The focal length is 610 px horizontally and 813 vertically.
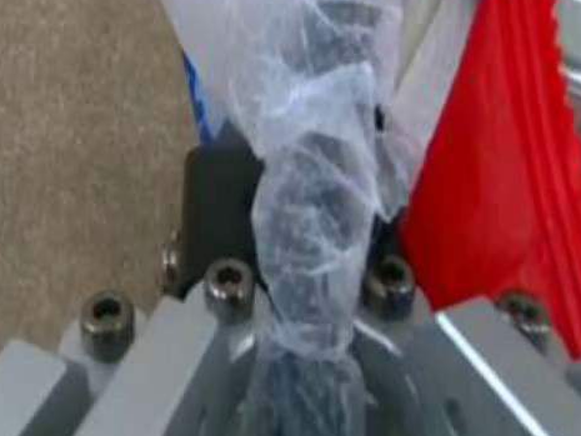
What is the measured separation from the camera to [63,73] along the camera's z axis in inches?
15.72

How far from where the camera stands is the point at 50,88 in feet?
1.294

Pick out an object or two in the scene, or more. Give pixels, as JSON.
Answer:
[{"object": "red wrapper", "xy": [515, 186]}]

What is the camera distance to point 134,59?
41.7 cm

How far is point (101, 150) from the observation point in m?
0.396

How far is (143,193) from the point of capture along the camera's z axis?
399 millimetres
